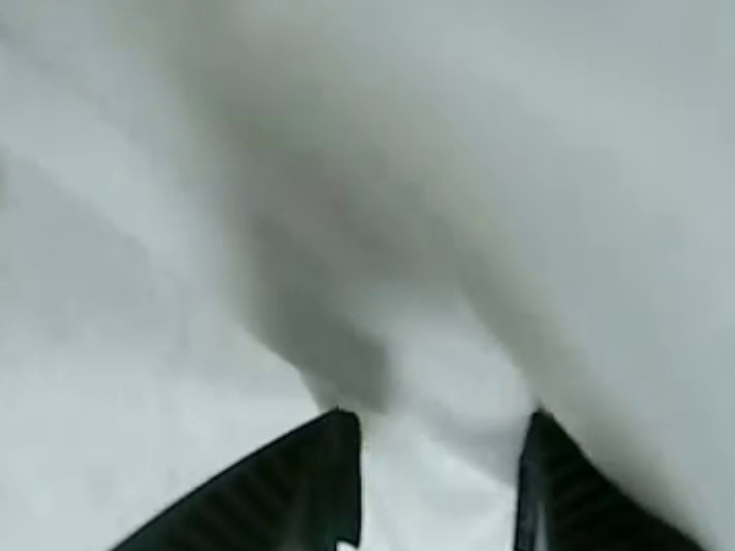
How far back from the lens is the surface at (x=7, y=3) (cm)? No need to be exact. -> 11 cm
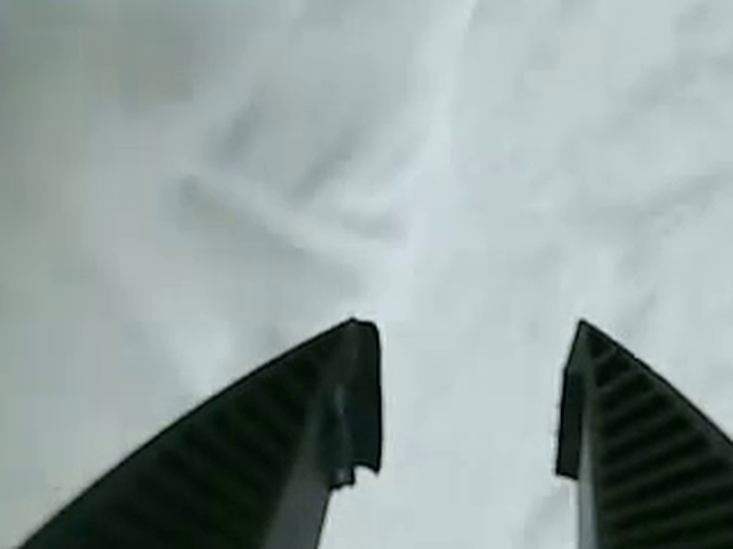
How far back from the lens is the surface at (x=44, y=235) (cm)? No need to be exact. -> 20 cm
